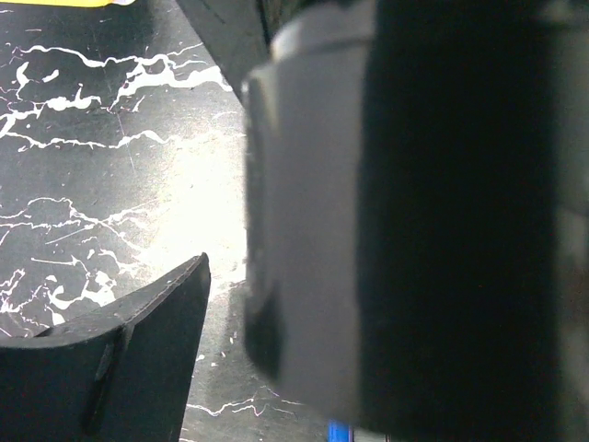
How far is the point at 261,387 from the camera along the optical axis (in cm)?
17.5

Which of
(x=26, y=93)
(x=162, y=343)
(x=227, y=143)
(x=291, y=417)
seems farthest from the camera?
(x=26, y=93)

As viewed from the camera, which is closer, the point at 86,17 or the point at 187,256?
the point at 187,256

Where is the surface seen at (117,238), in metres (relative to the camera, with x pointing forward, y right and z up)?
(0.197, -0.093, -0.009)

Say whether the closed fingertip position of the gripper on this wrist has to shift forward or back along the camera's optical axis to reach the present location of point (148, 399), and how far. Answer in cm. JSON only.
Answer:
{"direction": "back", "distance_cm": 6.2}

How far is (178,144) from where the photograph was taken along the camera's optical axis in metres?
0.199

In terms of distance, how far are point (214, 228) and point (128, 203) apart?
0.172ft

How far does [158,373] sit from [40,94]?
207 millimetres

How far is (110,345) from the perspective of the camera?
0.069 metres

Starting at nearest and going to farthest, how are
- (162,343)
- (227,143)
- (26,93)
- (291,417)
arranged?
(162,343) < (291,417) < (227,143) < (26,93)

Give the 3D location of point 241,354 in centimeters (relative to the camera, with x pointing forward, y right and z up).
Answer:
(17.8, -2.3, -6.5)

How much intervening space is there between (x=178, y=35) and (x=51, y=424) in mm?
210

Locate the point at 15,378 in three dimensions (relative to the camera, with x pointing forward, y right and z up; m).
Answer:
(0.049, -0.037, -0.021)

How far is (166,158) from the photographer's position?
199 millimetres

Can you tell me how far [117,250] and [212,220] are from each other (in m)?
0.056

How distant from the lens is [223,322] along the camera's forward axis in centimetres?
18.2

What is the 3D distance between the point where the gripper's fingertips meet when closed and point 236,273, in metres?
0.044

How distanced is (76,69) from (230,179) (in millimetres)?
122

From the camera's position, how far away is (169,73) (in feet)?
0.678

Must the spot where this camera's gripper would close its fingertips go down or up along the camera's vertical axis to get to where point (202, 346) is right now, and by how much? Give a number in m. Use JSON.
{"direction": "down", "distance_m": 0.043}

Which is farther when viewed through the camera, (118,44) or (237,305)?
(118,44)

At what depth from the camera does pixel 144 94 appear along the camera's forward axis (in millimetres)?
207

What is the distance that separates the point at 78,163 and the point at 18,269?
6.9cm

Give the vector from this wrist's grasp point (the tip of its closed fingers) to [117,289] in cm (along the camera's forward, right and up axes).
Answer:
(4.3, -8.9, -1.7)

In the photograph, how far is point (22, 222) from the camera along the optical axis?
20.6 cm

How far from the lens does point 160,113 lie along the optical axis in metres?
0.204

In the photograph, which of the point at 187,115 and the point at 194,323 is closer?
the point at 194,323
